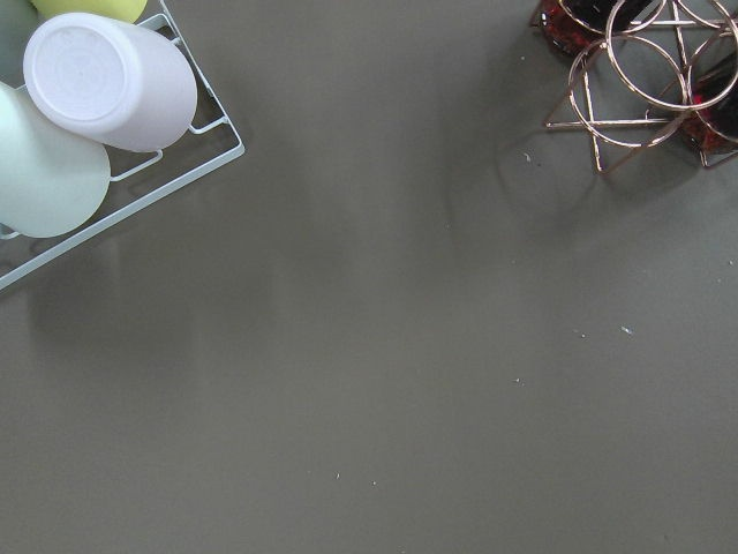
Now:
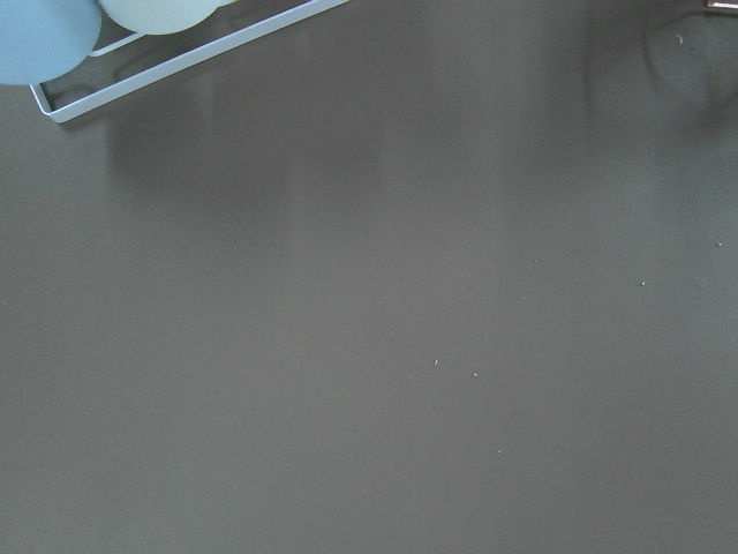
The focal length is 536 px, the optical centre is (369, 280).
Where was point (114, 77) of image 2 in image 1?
[32, 251]
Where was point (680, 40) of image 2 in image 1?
[528, 158]
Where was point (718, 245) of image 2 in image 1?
[582, 336]
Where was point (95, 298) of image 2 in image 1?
[25, 452]
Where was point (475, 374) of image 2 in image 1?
[374, 482]
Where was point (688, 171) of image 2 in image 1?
[548, 273]
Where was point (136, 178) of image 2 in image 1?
[55, 338]
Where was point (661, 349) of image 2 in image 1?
[541, 438]
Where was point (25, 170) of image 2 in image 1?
out of view
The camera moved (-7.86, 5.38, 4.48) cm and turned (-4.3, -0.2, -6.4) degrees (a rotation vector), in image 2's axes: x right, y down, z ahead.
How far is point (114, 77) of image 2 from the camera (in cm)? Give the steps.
In image 1: (32, 251)
Lens distortion: small
Without the rotation = (32, 251) rotated by (4.3, 0.2, 6.4) degrees = (39, 173)
Shift in y = 173 - 77 = 96 px
Pixels from centre = 173 - 280 = -107 px
Depth = (focal length * move down - pixels from centre * move ahead) / shift = (536 * 5.38 - (-107) * 4.48) / 96 = (2883.68 - (-479.36)) / 96 = 3363.04 / 96 = 35.0 cm
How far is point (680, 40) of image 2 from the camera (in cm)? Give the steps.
In image 1: (528, 158)
Lens distortion: small
Without the rotation = (528, 158) rotated by (4.3, 0.2, 6.4) degrees = (548, 134)
Shift in x = 548 - 680 = -132 px
Pixels from centre = 548 - 369 = 179 px
Depth = (focal length * move right - pixels from centre * move ahead) / shift = (536 * (-7.86) - 179 * 4.48) / (-132) = (-4212.96 - 801.92) / (-132) = -5014.88 / (-132) = 38.0 cm
